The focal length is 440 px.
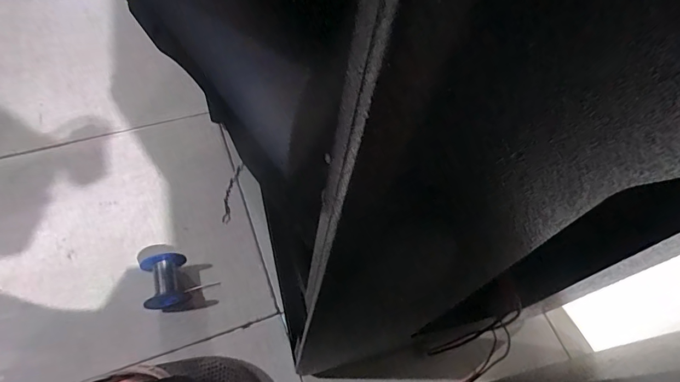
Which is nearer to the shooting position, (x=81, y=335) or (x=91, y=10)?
(x=81, y=335)

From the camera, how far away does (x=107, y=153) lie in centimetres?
71.8

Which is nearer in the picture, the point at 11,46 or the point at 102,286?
the point at 102,286

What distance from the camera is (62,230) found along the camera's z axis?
644 millimetres

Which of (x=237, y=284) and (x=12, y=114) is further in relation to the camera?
(x=12, y=114)

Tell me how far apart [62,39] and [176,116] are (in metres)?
0.24

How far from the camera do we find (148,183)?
27.48 inches

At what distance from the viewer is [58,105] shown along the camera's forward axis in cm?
73.4

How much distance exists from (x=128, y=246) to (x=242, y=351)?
233 mm

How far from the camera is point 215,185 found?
70.5 cm

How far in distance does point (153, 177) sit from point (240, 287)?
0.762 feet

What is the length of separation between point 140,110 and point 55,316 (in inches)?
13.81

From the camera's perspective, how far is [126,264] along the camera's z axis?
64.2 centimetres

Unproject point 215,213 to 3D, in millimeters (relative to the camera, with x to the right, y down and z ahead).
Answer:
(-197, 36, 691)

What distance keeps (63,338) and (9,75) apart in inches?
17.87

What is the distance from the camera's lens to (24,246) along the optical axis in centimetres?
62.8

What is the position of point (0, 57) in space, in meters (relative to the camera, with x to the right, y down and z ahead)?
(-0.567, -0.223, 0.729)

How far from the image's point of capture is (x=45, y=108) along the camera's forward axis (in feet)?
2.40

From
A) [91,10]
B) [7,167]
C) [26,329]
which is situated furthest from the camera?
[91,10]

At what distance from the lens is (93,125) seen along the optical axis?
72.5cm

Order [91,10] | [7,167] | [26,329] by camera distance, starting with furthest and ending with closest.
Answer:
[91,10] > [7,167] > [26,329]

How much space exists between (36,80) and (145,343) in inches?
18.97

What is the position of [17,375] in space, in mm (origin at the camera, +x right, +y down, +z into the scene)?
(-420, 240, 567)
